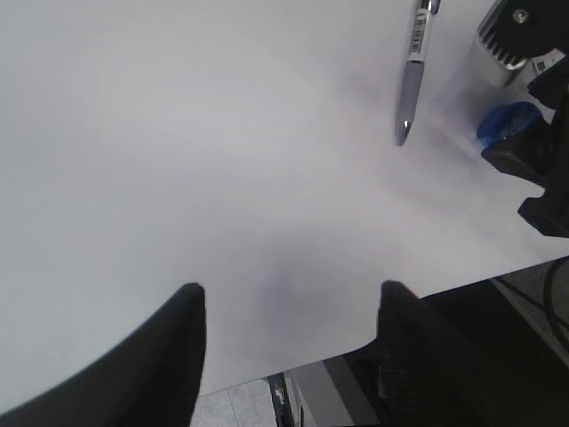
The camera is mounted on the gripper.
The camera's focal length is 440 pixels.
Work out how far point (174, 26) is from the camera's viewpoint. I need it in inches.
10.8 in
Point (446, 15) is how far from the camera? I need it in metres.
0.298 m
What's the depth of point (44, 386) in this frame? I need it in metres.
0.289 m
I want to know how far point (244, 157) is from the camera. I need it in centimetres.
29.0 cm
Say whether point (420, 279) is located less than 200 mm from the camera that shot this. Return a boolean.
False
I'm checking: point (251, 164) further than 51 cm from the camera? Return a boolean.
False
